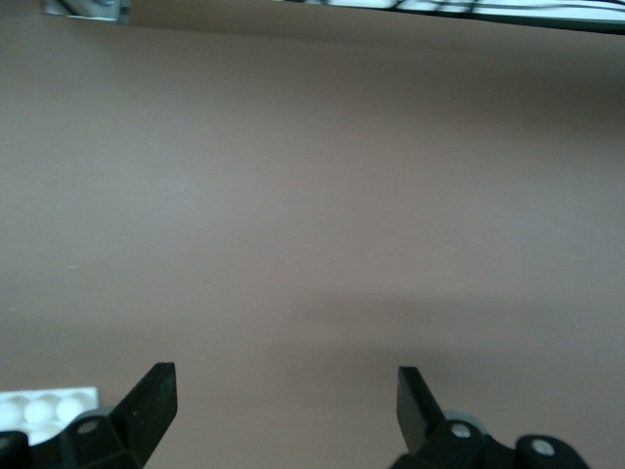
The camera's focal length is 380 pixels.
Range to the spot at (431, 63)? Reply in plain English.
Answer:
In this image, the depth of the spot at (431, 63) is roughly 42.1 centimeters.
From this vantage point, how far off is the spot at (6, 277)? Reply in plain English.
Answer:
Along the camera's viewing axis, the spot at (6, 277) is 40.2 centimeters out.
Could you estimate how far the spot at (363, 213) is from the camera? Reply in plain English.
Answer:
The spot at (363, 213) appears at a camera distance of 41.4 centimeters.
Under 87 centimeters from the camera, the spot at (318, 380)? Return a boolean.
Answer:
true
So how far away from us is the spot at (150, 310) in this picture? Reply in plain English.
Answer:
In camera coordinates, the spot at (150, 310) has a depth of 40.5 centimeters.
camera to the spot at (464, 352) distance pls
Reply in plain English.
Answer:
The camera is separated from the spot at (464, 352) by 41.3 centimeters.
How much distance separates the camera from the spot at (11, 232)? Reply in plain English.
Answer:
In this image, the depth of the spot at (11, 232) is roughly 40.3 centimeters.
